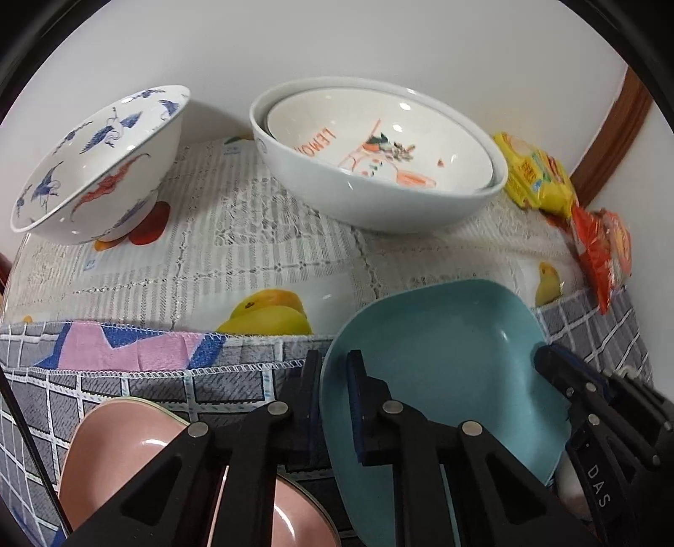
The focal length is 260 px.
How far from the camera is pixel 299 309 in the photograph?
0.139m

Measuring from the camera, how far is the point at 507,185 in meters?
0.240

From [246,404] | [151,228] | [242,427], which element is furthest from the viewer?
[151,228]

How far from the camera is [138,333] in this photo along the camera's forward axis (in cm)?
11.7

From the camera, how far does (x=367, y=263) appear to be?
0.537ft

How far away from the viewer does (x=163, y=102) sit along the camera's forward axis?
0.149 m

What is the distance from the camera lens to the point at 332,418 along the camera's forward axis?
10.6 centimetres

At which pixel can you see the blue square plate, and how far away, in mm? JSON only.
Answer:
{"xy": [442, 370], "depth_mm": 132}

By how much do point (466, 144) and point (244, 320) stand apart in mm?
229

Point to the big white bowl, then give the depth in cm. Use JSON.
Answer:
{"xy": [371, 189], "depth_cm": 11.5}

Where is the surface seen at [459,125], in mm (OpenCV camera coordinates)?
(120, -160, 187)

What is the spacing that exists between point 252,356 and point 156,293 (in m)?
0.082

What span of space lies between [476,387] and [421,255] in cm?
9.5

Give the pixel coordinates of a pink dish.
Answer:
(139, 467)

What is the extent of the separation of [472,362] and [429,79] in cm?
29.6

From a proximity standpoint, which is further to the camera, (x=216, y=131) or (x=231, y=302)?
(x=216, y=131)

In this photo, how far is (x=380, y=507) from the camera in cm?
9.2

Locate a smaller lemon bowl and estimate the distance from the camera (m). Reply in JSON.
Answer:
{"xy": [379, 142], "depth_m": 0.224}

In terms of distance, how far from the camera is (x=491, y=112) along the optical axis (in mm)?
241

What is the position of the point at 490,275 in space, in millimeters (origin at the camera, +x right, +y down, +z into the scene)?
(121, -13, 172)

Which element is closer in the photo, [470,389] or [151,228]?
[470,389]
